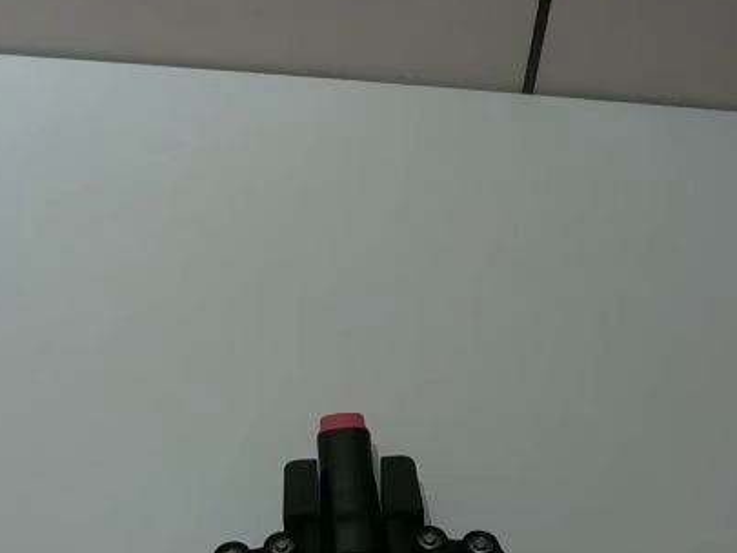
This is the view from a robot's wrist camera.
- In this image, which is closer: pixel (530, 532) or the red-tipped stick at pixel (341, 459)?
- the red-tipped stick at pixel (341, 459)
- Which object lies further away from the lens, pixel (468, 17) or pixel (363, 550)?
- pixel (468, 17)
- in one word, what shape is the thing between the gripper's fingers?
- cylindrical
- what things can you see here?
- a black gripper, a dark stick-like object with a pinkish-red end, a pale flat surface and a tiled-looking area with a dark line.
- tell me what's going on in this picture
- a black gripper is holding a dark object with a pinkish-red end over a plain pale surface.
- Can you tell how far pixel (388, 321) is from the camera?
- about 9.0 inches
